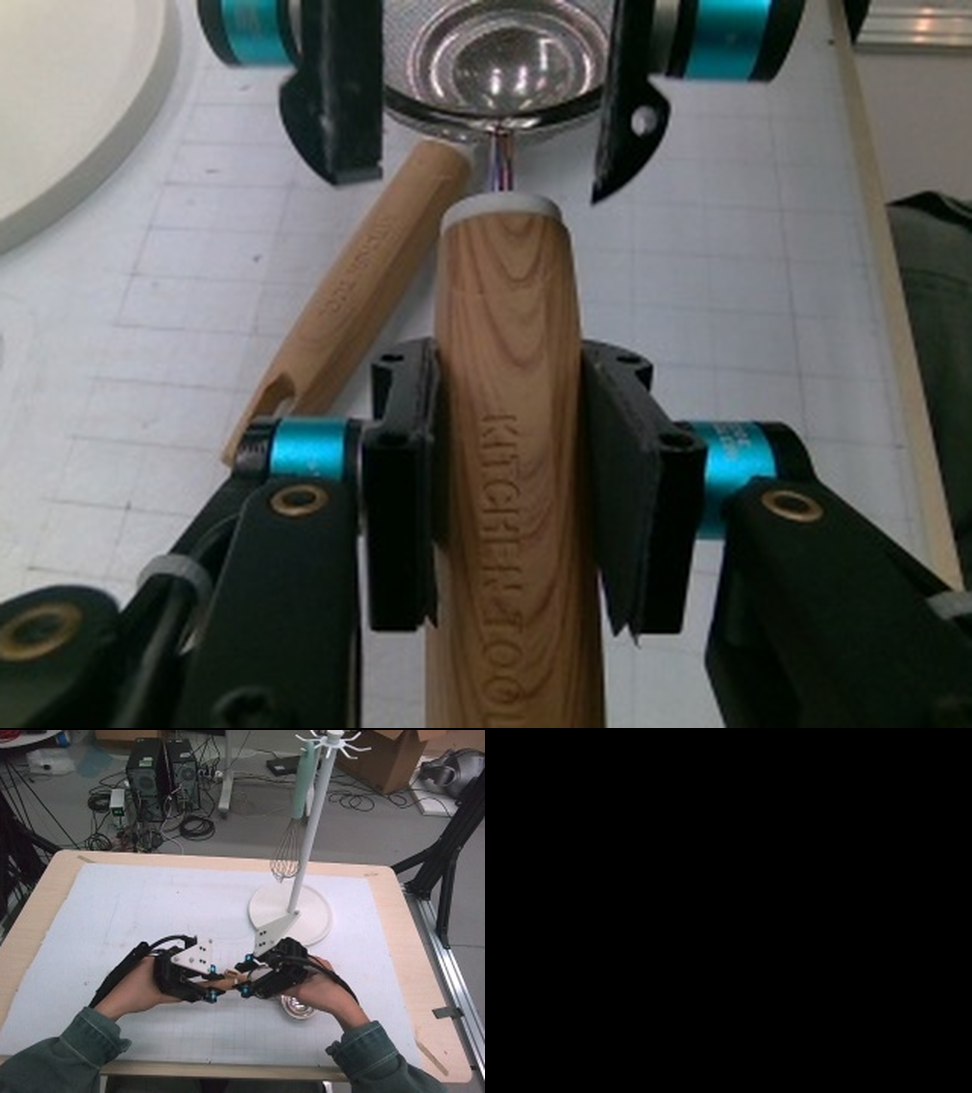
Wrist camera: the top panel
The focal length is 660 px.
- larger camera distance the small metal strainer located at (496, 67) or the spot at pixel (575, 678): the small metal strainer located at (496, 67)
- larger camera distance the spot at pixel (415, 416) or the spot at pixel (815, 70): the spot at pixel (815, 70)
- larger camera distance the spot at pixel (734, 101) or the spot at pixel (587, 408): the spot at pixel (734, 101)
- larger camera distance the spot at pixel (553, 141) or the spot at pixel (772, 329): the spot at pixel (553, 141)
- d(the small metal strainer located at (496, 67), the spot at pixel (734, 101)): 0.09 m
